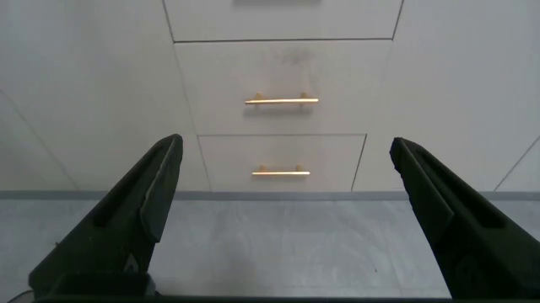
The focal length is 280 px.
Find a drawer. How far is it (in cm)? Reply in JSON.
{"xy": [234, 154], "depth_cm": 66.9}
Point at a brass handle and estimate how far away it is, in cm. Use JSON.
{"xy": [305, 100], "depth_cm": 54.4}
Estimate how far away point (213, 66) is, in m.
0.51
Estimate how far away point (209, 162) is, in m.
0.69
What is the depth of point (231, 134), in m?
0.62
